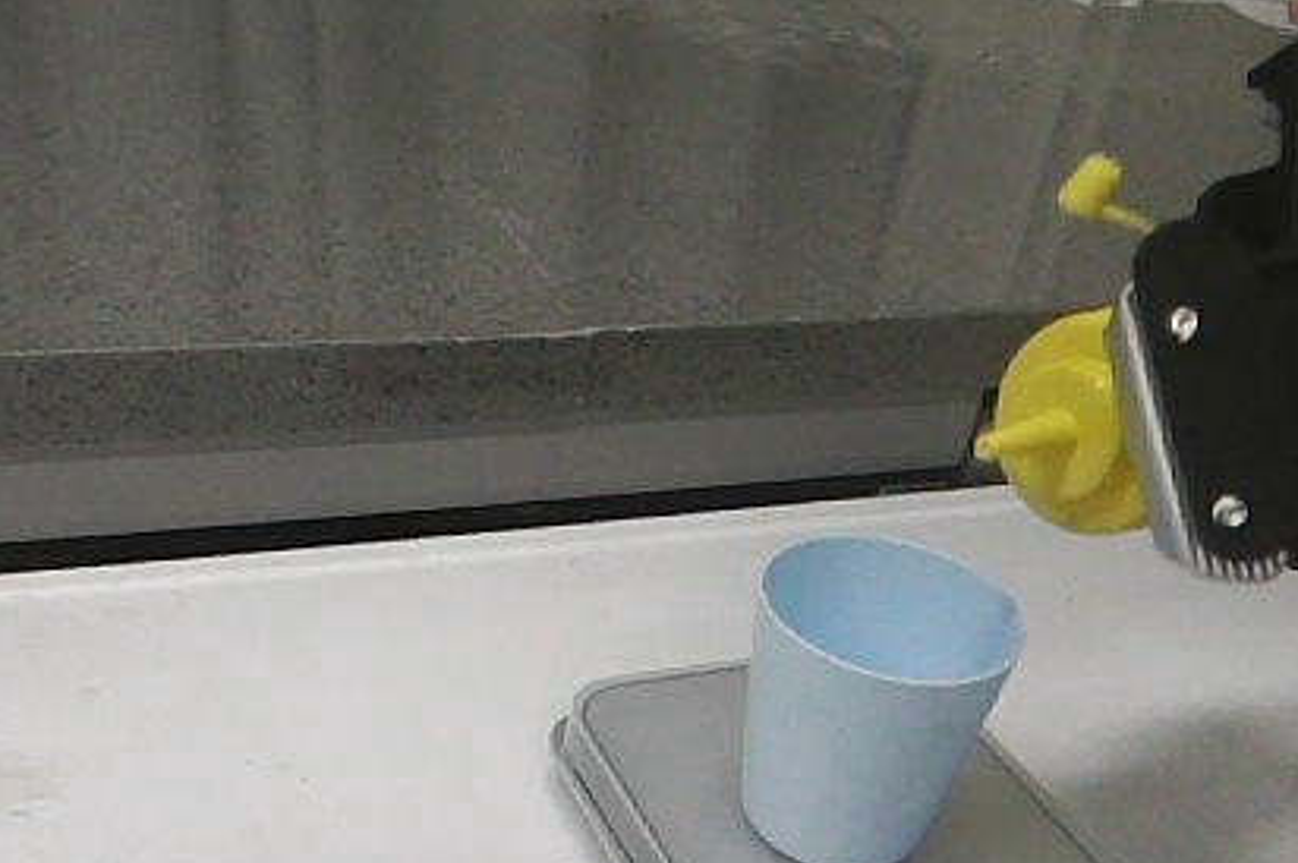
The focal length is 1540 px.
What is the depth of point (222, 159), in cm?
75.8
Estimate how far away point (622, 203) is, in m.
0.767
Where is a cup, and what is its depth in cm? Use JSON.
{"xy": [883, 640], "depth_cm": 47.6}
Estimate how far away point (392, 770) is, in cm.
54.7
